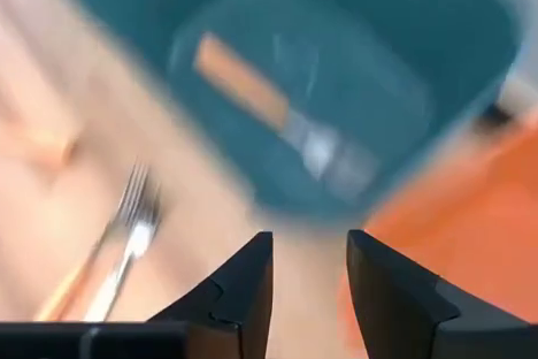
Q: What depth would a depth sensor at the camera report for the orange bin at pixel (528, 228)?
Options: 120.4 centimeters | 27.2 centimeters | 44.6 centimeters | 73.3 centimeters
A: 27.2 centimeters
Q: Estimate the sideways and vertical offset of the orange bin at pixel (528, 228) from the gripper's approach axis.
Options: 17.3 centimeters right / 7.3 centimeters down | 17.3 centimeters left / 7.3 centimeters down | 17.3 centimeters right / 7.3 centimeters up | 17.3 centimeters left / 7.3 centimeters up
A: 17.3 centimeters right / 7.3 centimeters down
